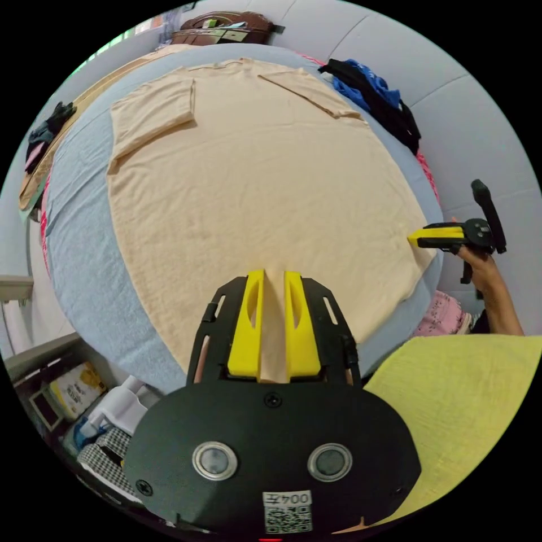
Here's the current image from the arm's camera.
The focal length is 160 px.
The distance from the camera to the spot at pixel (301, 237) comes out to 224 millimetres.
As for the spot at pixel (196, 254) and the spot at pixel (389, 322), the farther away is the spot at pixel (389, 322).
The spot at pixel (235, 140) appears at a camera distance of 200 millimetres.
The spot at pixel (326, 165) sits 246 millimetres from the camera.
